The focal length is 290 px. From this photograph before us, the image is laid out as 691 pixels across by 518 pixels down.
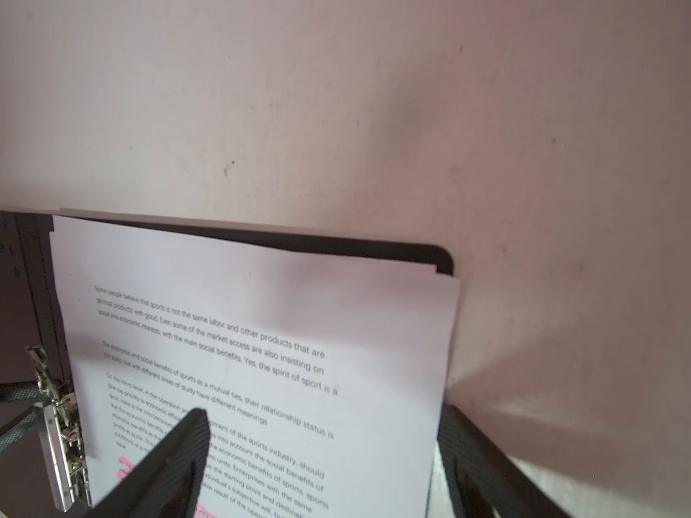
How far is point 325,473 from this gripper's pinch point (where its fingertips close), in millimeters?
44

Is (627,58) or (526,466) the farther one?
(526,466)

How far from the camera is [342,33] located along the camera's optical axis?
89 mm

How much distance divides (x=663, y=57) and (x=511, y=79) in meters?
0.028

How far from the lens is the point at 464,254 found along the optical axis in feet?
0.294

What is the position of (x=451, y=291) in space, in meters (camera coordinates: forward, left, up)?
(0.093, -0.032, -0.009)

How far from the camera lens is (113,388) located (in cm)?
16.6

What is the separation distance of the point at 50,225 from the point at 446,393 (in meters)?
0.229

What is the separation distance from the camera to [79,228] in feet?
0.494

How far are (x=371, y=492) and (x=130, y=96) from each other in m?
0.187

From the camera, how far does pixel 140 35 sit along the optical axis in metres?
0.114

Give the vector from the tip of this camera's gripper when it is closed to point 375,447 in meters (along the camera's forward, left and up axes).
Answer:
(0.017, -0.021, -0.016)

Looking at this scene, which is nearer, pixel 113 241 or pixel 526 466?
pixel 526 466

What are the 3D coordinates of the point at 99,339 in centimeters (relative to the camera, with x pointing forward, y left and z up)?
(16.3, 15.0, -4.6)

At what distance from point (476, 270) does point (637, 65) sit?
54 millimetres

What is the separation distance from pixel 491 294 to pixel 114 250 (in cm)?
17.4

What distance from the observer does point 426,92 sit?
0.085 metres

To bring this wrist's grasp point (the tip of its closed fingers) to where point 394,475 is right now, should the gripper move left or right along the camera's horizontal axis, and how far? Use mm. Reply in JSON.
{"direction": "right", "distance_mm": 28}

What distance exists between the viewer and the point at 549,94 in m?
0.077

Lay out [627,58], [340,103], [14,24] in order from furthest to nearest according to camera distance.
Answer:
[14,24], [340,103], [627,58]

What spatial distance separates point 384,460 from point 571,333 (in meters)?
0.075

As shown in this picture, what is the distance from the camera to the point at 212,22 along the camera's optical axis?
4.03 inches

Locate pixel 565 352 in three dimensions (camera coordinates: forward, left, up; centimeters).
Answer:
(8.6, -6.0, -2.4)

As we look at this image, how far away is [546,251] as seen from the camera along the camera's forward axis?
83 millimetres

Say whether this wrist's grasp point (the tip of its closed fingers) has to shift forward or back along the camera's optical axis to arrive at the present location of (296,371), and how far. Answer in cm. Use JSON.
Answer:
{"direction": "forward", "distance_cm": 2.4}

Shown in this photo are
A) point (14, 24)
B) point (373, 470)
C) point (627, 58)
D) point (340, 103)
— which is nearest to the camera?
point (627, 58)

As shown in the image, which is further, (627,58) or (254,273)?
(254,273)
